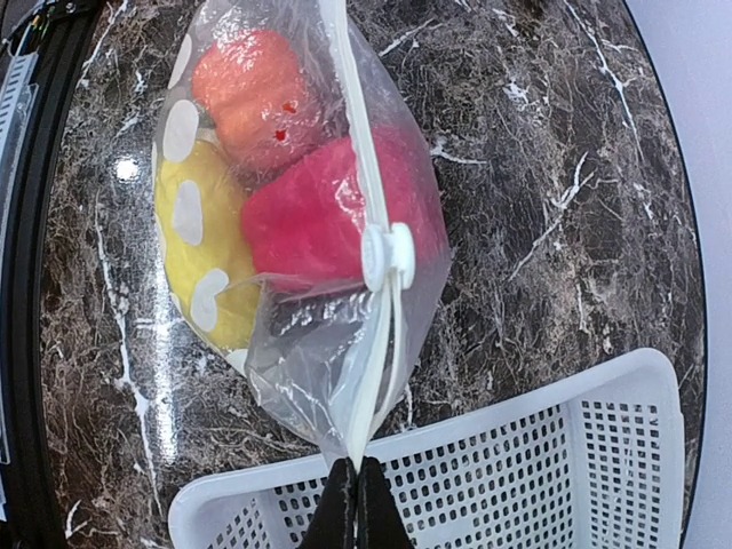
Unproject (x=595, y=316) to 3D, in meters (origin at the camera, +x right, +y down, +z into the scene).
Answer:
(0.225, 0.038, 0.320)

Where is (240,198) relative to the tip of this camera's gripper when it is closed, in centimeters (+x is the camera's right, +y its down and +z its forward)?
(-5.2, -8.7, 7.6)

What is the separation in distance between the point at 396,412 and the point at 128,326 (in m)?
0.230

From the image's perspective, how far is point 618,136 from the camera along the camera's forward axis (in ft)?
1.144

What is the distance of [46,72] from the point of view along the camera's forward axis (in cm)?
30.6

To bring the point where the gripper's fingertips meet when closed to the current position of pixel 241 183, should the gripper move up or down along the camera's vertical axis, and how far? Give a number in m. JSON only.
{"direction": "up", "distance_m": 0.093}

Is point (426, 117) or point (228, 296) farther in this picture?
point (426, 117)

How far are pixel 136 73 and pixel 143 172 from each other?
11.5cm

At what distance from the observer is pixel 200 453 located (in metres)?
0.279

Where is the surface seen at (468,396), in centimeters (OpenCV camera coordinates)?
(9.3, 9.9, 30.2)

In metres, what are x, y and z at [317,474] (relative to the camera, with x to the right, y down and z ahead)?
(-0.020, 0.103, 0.186)

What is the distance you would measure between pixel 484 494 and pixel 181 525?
0.240m

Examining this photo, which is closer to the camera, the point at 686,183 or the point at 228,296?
the point at 228,296

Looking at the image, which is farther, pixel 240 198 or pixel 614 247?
pixel 614 247

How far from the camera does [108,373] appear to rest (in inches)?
11.00

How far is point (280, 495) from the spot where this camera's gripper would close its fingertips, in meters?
0.227

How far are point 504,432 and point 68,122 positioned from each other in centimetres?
50.6

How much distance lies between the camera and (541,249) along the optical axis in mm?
322

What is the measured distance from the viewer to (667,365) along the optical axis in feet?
0.684

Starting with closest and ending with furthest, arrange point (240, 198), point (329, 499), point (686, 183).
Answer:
point (329, 499)
point (240, 198)
point (686, 183)

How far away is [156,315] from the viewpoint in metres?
0.290

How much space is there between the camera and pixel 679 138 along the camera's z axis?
0.362 meters

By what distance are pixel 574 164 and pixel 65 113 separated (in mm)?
520

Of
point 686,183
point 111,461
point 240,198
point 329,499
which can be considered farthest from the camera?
point 686,183

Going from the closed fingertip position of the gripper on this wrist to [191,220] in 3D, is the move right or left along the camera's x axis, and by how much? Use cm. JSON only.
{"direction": "left", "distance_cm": 7.4}

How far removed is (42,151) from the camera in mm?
296

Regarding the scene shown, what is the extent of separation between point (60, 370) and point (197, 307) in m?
0.224
